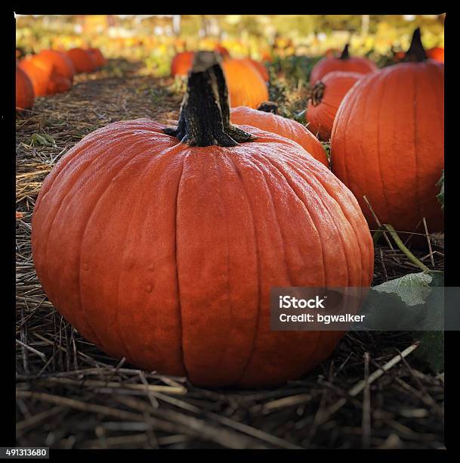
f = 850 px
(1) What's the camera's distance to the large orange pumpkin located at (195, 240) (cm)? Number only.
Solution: 77.5
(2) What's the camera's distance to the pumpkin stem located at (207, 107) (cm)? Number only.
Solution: 83.7
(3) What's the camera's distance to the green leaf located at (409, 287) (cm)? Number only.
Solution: 88.5
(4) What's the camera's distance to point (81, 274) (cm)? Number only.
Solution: 80.8
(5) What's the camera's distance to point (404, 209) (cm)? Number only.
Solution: 108.2
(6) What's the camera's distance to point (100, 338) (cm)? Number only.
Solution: 82.9
